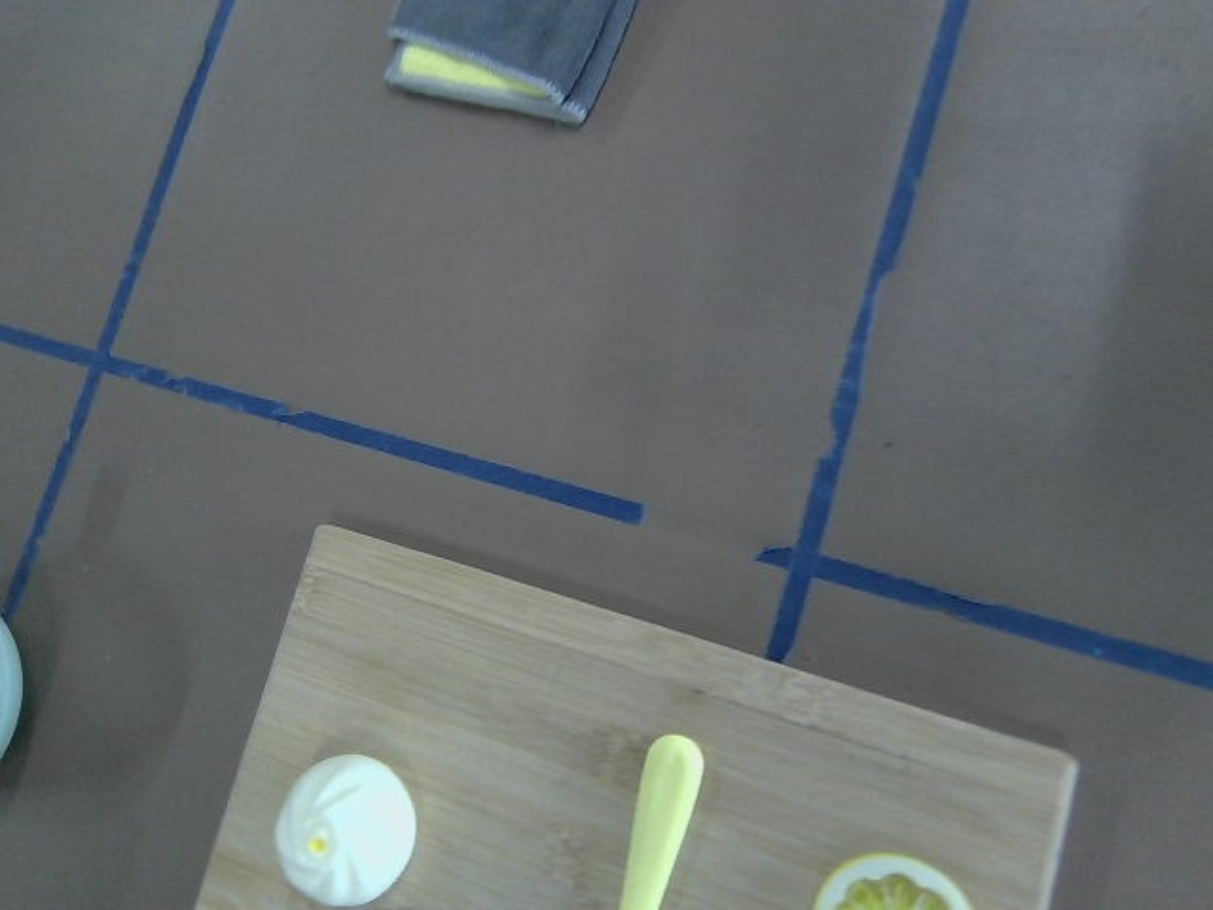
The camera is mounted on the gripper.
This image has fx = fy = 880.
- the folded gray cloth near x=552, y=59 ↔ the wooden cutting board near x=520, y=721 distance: 12.3 inches
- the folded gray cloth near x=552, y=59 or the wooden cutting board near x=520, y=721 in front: The wooden cutting board
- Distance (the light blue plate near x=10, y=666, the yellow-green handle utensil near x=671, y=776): 13.1 inches
